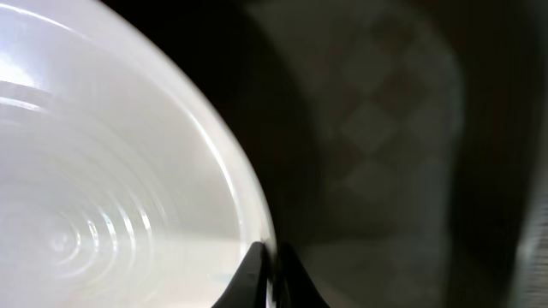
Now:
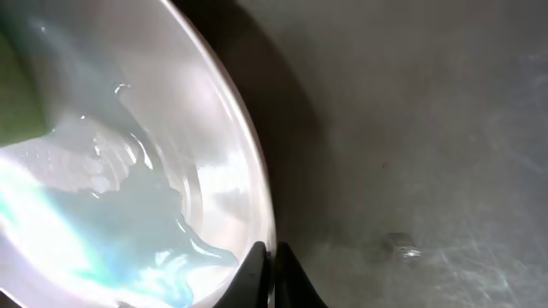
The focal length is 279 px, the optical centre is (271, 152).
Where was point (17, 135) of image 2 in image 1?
out of view
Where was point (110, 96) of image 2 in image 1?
out of view
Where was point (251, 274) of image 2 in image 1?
on the gripper
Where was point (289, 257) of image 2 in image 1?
on the gripper
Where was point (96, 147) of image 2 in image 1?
out of view
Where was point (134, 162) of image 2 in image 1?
out of view
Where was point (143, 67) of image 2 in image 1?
out of view
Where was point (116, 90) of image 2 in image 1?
out of view
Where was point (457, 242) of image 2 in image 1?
[149, 288]
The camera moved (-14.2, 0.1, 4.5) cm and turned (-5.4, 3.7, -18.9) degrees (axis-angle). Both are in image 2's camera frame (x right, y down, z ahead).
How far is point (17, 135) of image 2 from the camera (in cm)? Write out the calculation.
In image 1: out of view, so can't triangulate
Depth by eye ≈ 10.9 cm
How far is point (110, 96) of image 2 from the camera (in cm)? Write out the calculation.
In image 1: out of view, so can't triangulate
Depth by eye ≈ 10.0 cm
